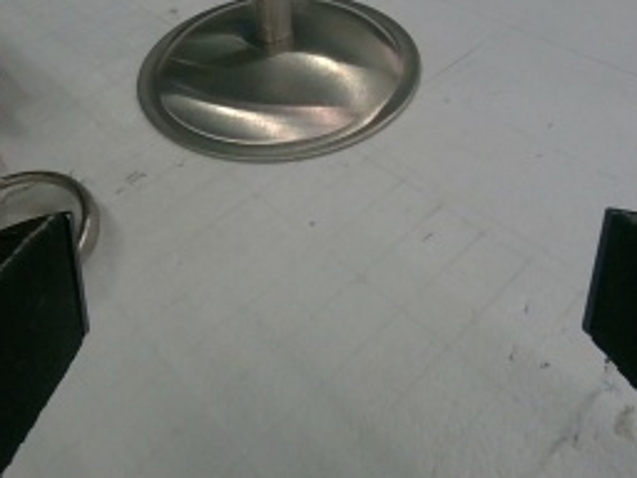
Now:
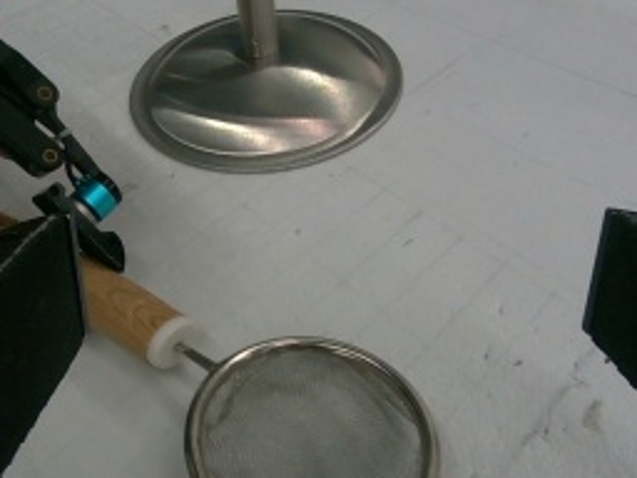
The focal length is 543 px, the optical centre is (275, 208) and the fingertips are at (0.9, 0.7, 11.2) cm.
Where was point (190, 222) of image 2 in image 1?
[200, 213]
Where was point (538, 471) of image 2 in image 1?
out of view
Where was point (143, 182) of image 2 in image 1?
[151, 171]
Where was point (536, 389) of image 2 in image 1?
[564, 393]
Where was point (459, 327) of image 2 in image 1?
[482, 326]
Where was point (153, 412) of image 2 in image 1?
[160, 412]
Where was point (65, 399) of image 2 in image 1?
[70, 398]
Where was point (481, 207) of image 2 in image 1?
[504, 201]
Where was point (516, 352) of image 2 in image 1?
[543, 353]
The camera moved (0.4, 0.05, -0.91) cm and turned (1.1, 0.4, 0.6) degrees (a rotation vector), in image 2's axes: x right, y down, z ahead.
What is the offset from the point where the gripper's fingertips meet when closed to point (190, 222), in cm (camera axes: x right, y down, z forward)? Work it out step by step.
Match in image 1: (200, 213)
Lens distortion: small
Without the rotation = (200, 213) rotated by (-1.1, -0.4, -0.6) degrees = (196, 224)
Disparity in x = 196 - 190 = 6 px, too small to triangulate
Estimated depth ≈ 23.2 cm
Right of the camera = (x - centre x) × depth / focal length = (190 - 275) × 23.2 / 543 = -3.6 cm
Down from the camera = (y - centre y) × depth / focal length = (222 - 208) × 23.2 / 543 = 0.6 cm
Offset = (right, down, depth) - fingertips = (-3.6, 0.6, 23.2) - (0.9, 0.7, 11.2) = (-4.5, -0.1, 12.0) cm
Between the fingers? no
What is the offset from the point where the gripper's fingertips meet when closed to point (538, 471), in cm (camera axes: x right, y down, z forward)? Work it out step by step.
Match in image 1: out of view, so can't triangulate
Estimated depth ≈ 15.4 cm
Right of the camera = (x - centre x) × depth / focal length = (538 - 275) × 15.4 / 543 = 7.5 cm
Down from the camera = (y - centre y) × depth / focal length = (471 - 208) × 15.4 / 543 = 7.5 cm
Offset = (right, down, depth) - fingertips = (7.5, 7.5, 15.4) - (0.9, 0.7, 11.2) = (6.6, 6.8, 4.2) cm
Between the fingers? no
